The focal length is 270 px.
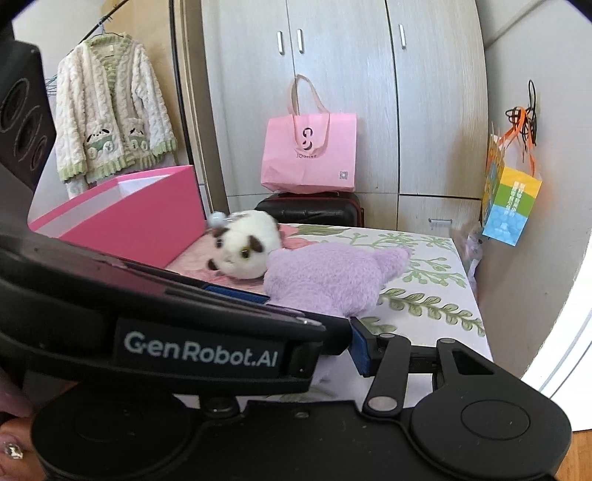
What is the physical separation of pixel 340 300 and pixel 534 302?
630mm

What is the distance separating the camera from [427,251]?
1.050ft

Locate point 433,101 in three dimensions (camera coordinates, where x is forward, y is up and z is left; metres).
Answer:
(0.751, 0.555, -0.458)

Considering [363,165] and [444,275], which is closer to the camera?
[444,275]

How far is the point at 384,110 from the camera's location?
81.6 centimetres

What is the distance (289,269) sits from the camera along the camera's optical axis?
0.512ft

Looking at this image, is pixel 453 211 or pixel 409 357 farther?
pixel 453 211

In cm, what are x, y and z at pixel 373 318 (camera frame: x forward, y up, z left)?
(22.8, -4.8, -6.3)

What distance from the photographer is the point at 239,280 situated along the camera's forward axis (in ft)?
0.97

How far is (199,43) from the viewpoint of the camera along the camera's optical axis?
944mm

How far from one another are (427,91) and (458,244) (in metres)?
0.57

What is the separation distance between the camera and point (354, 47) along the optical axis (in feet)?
2.35

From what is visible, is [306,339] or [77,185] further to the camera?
[77,185]

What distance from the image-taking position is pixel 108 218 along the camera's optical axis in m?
0.24

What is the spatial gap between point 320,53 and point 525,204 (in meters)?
0.79

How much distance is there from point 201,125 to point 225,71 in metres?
0.34

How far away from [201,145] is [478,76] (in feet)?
3.97

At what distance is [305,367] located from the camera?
8.1 cm

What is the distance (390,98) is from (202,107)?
847 mm

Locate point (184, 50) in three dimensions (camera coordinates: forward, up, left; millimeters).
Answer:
(898, 971, 531)

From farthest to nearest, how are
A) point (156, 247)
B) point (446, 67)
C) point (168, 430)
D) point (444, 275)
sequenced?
point (446, 67), point (156, 247), point (444, 275), point (168, 430)

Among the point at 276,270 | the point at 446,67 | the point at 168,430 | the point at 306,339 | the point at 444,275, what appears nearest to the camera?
the point at 168,430

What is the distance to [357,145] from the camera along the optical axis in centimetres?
90.9
